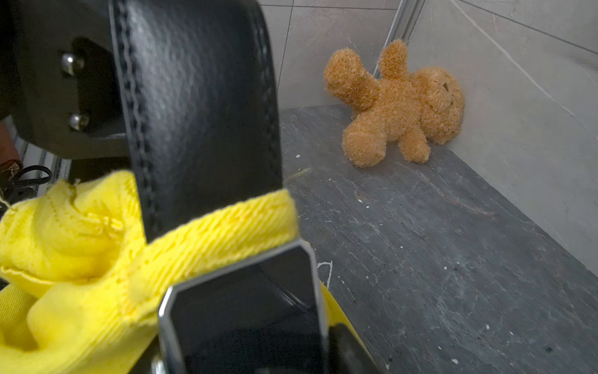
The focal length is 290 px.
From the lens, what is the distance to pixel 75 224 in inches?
3.59

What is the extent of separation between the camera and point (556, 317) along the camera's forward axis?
1.380 feet

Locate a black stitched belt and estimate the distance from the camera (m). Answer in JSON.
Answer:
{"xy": [201, 87], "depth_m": 0.061}

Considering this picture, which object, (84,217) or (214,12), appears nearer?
(214,12)

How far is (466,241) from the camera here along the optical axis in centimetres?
47.6

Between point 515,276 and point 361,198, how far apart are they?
8.60 inches

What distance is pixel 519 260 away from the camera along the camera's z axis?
1.553ft

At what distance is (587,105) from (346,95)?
0.335m

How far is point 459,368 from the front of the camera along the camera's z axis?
1.135 feet

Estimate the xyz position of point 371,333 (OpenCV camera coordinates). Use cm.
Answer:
(7.6, 14.8, 34.7)

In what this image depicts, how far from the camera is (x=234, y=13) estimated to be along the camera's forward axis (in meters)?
0.064

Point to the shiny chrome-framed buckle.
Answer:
[240,350]

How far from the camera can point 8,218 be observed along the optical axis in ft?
0.340

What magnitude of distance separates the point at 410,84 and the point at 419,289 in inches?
14.45

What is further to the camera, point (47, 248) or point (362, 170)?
point (362, 170)

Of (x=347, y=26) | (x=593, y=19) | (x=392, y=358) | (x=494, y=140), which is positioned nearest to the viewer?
(x=392, y=358)

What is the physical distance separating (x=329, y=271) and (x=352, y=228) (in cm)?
8.2

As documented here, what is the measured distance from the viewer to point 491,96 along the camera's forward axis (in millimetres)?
584

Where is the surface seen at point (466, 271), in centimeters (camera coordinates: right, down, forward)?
(22.0, 10.3, 43.9)
